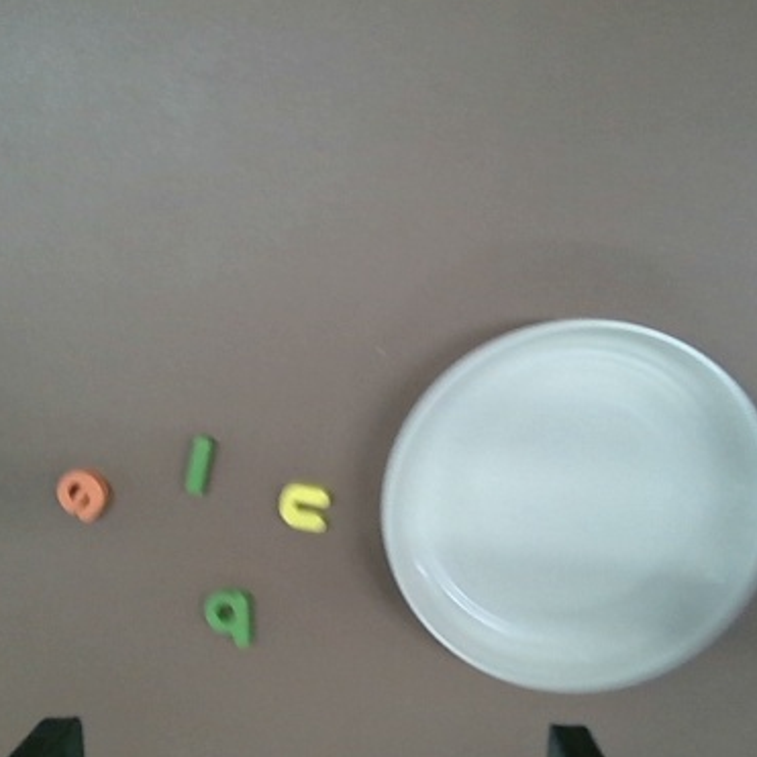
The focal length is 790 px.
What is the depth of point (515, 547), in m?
0.427
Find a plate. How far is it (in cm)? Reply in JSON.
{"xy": [584, 486], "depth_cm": 41.6}
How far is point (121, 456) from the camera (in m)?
0.431
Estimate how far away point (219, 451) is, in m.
0.428
